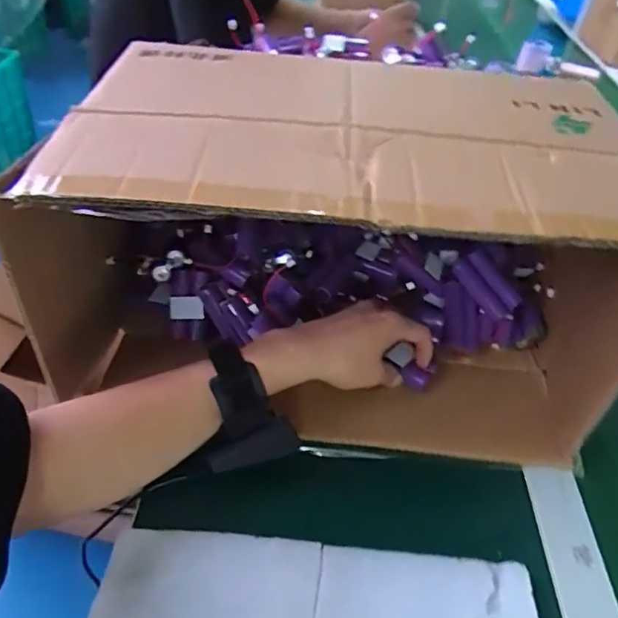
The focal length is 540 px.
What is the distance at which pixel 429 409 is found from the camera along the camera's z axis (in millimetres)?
471

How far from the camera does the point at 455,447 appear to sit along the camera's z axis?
1.473ft

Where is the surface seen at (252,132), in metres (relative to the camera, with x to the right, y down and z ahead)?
(-0.040, -0.122, 0.387)

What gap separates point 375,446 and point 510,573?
13.4 centimetres

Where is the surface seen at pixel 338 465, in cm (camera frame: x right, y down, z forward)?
(2.4, 12.6, 43.0)

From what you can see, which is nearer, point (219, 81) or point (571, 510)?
point (571, 510)

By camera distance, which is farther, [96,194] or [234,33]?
[234,33]

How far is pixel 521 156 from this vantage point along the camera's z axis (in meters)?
0.373

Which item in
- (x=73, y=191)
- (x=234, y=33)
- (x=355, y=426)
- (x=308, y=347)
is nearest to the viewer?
(x=73, y=191)

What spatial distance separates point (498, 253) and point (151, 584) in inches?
16.57

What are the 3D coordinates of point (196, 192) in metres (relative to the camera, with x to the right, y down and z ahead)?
(-0.066, -0.067, 0.321)

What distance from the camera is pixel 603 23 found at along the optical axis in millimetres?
1319

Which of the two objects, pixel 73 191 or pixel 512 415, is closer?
pixel 73 191

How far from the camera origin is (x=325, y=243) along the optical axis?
53.0 cm

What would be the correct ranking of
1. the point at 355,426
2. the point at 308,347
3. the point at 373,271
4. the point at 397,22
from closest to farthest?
1. the point at 308,347
2. the point at 355,426
3. the point at 373,271
4. the point at 397,22

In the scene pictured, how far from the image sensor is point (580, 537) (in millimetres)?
402

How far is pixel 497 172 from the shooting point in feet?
1.227

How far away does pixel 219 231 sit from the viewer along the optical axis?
19.95 inches

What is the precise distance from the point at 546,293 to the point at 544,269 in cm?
3.2

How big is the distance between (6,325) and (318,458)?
76.7cm

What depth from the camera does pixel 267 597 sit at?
338 millimetres

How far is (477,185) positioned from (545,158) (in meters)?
0.045

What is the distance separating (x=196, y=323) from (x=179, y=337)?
0.023 metres
